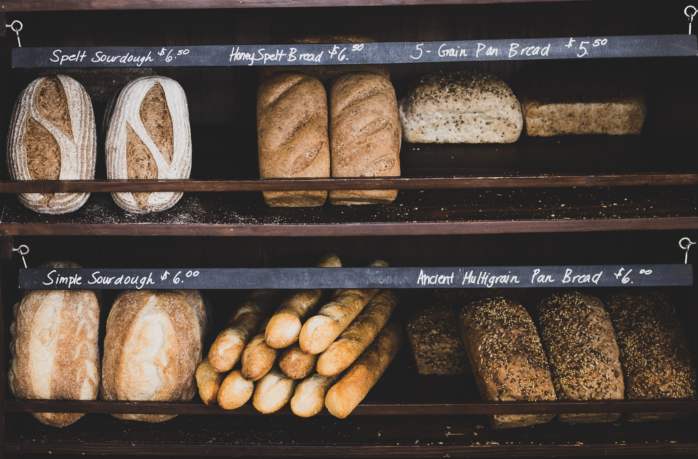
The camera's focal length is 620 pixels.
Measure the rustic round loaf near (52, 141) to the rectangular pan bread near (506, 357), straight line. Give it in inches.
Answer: 32.5 inches
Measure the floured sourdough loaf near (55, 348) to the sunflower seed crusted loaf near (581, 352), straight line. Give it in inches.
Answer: 35.3 inches
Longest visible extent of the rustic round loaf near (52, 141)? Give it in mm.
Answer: 218 millimeters
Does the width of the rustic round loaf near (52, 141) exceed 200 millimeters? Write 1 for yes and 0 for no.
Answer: 0
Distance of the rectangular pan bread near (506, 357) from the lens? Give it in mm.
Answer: 1066 millimeters
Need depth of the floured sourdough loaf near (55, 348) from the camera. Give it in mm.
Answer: 1046 millimeters
